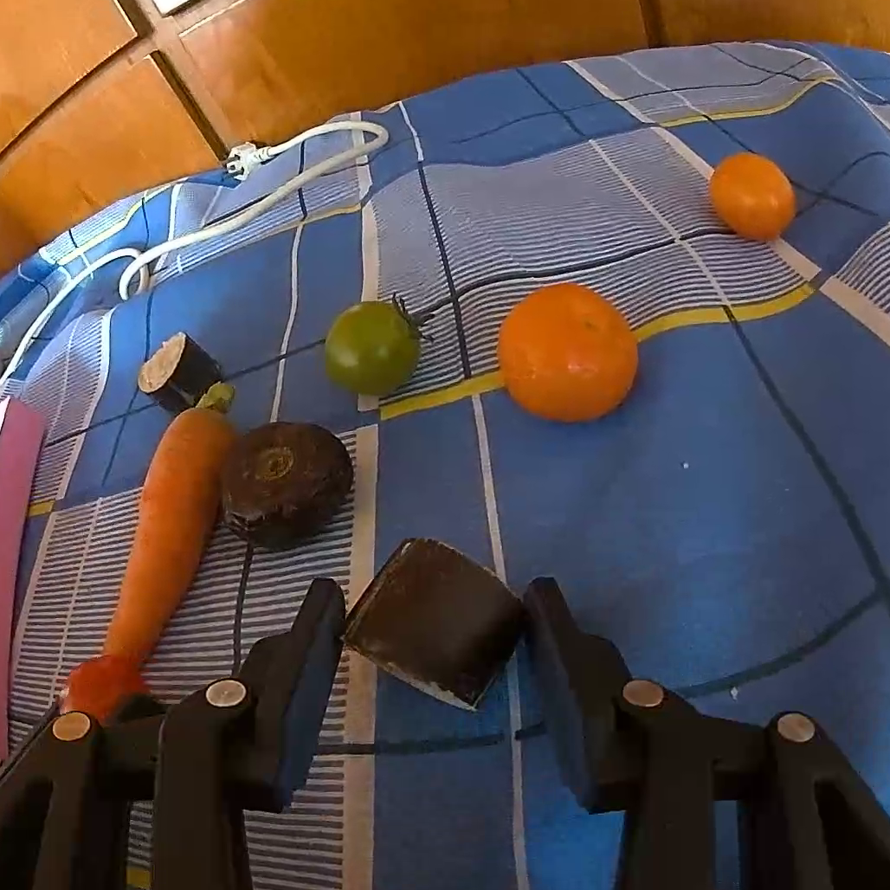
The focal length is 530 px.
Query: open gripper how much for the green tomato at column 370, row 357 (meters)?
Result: 0.032m
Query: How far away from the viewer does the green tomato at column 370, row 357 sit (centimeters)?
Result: 17.1cm
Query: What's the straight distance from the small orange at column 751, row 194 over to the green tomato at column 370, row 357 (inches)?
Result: 6.1in
